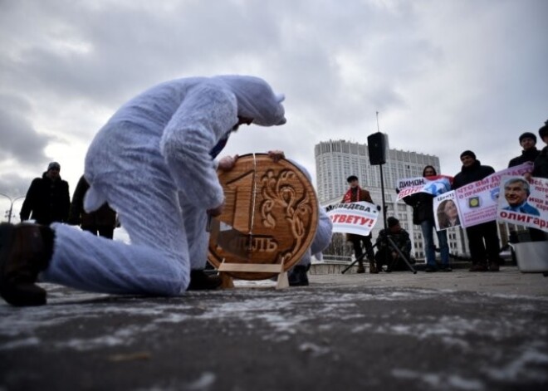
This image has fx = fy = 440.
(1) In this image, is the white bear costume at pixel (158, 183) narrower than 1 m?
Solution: yep
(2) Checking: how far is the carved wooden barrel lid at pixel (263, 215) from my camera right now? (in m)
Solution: 2.850 m
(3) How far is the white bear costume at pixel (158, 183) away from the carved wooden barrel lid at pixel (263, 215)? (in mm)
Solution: 915 mm
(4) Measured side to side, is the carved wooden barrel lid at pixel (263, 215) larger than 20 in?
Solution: yep
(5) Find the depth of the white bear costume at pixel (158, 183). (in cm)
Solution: 210.1 cm
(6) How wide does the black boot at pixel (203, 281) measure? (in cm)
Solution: 11.9 cm
